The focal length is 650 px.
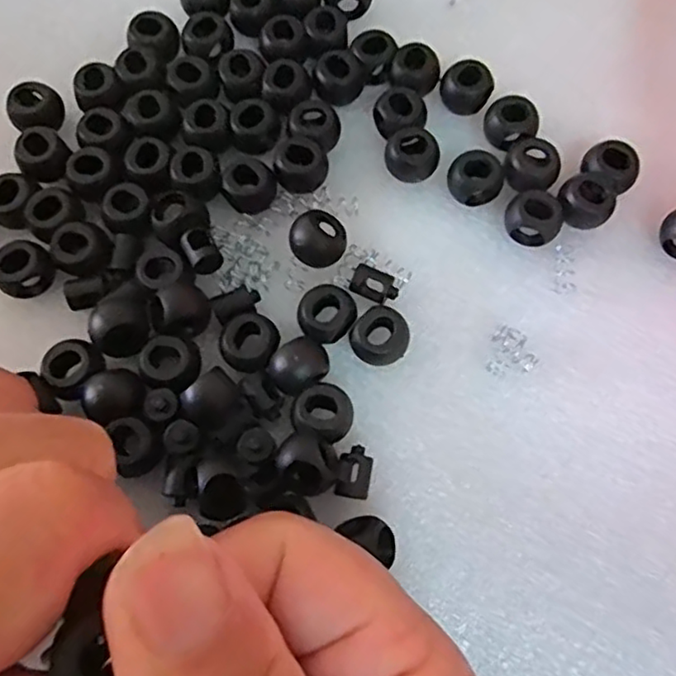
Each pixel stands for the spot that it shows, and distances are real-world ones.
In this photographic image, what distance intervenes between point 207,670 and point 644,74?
23.7 centimetres

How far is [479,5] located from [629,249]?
0.358 feet

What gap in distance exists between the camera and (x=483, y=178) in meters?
0.210

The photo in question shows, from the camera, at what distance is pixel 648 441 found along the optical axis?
0.196 m

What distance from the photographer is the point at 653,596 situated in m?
0.182

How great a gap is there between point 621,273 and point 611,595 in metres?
0.099

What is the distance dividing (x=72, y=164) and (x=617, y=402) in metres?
0.188

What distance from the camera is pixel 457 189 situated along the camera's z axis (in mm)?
213

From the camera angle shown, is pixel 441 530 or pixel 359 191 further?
pixel 359 191

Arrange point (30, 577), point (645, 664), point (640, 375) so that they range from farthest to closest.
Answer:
point (640, 375)
point (645, 664)
point (30, 577)

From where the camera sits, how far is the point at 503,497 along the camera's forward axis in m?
0.191

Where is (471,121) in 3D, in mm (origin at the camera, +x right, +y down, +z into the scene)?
(47, -76, 227)

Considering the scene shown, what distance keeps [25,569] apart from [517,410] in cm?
14.5

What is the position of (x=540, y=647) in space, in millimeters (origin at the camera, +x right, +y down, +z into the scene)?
(56, 85, 178)

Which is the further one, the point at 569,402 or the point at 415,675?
the point at 569,402

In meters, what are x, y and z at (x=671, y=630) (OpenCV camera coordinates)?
(0.092, 0.081, 0.180)

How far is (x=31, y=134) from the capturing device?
0.212 m

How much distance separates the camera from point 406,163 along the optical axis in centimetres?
21.5

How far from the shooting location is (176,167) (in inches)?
8.25

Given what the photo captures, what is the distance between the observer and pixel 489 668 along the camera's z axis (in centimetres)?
17.7

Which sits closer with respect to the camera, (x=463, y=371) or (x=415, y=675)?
(x=415, y=675)

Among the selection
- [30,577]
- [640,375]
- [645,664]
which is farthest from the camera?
[640,375]

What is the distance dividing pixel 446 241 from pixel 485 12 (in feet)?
0.317
